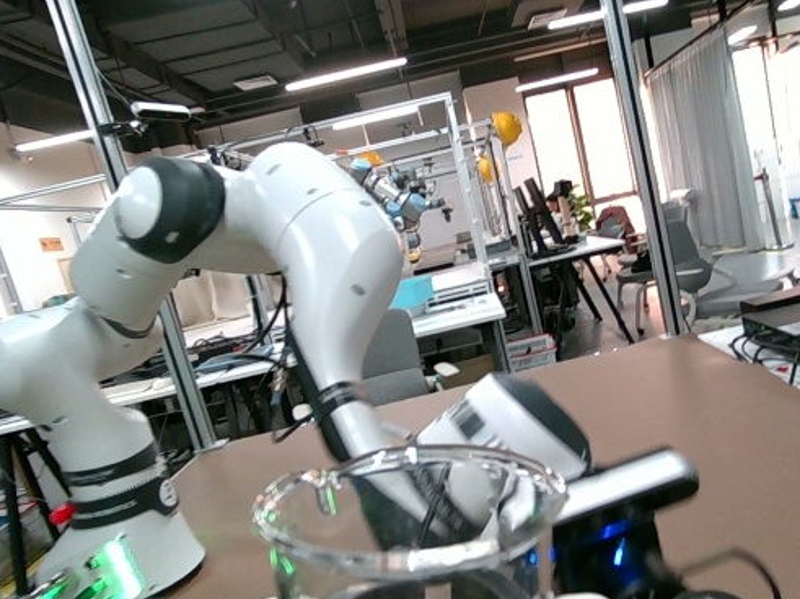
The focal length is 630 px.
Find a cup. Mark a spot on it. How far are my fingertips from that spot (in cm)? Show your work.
Where the fingertips would meet: at (440, 559), depth ~ 16.4 cm
Cup: at (411, 564), depth ~ 10.0 cm
Ahead = object depth - fingertip depth = 10.0 - 16.4 = -6.4 cm
Right of the fingertips ~ -0.1 cm
Down from the fingertips ~ -2.2 cm
Distance = sqrt(ahead**2 + right**2 + down**2) = sqrt((-6.4)**2 + (-0.1)**2 + (-2.2)**2) = 6.8 cm
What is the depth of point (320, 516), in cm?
12.6
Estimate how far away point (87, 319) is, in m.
0.73
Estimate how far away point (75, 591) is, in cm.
77.7
